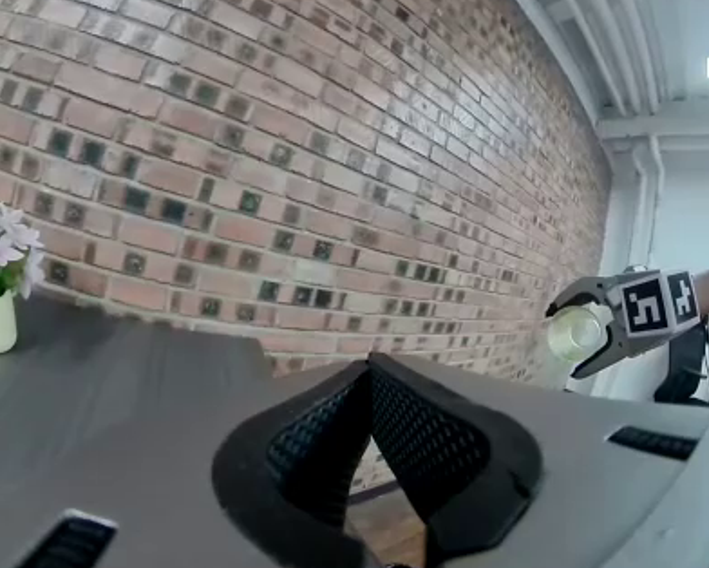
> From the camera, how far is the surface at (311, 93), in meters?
0.511
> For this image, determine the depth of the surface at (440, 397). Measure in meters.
0.080
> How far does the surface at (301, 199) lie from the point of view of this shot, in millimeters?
585
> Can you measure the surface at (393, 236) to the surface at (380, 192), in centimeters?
12.8
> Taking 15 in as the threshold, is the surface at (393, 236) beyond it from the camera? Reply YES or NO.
YES
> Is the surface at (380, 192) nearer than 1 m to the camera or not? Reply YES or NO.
YES
